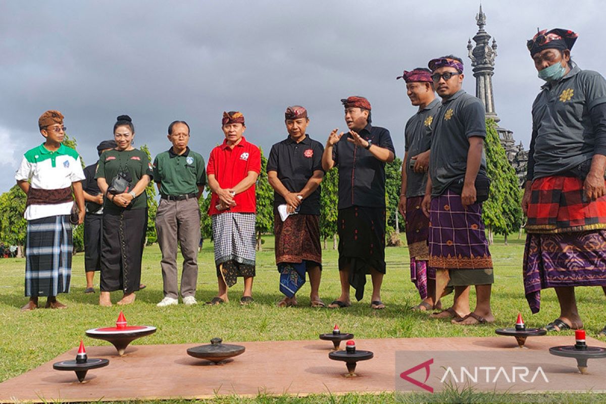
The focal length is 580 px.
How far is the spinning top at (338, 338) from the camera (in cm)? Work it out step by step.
Edges: (318, 337), (353, 335)
Actual span ≈ 23.1 cm
Apparent span = √((353 − 318)² + (337 − 335)²) = 35 px
Depth = focal length × actual span ÷ apparent span = 580 × 23.1 ÷ 35 = 382.8 cm
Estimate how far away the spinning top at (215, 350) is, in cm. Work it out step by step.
Edges: (186, 351), (245, 347)
Actual span ≈ 35.4 cm
Apparent span = √((245 − 186)² + (351 − 347)²) = 59 px
Depth = focal length × actual span ÷ apparent span = 580 × 35.4 ÷ 59 = 348.0 cm
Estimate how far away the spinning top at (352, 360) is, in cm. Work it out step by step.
Edges: (330, 351), (355, 375)
Actual span ≈ 19.1 cm
Apparent span = √((355 − 330)² + (375 − 351)²) = 35 px
Depth = focal length × actual span ÷ apparent span = 580 × 19.1 ÷ 35 = 316.5 cm
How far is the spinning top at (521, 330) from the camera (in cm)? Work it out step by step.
Edges: (495, 330), (546, 332)
Actual span ≈ 35.3 cm
Apparent span = √((546 − 495)² + (332 − 330)²) = 51 px
Depth = focal length × actual span ÷ apparent span = 580 × 35.3 ÷ 51 = 401.5 cm
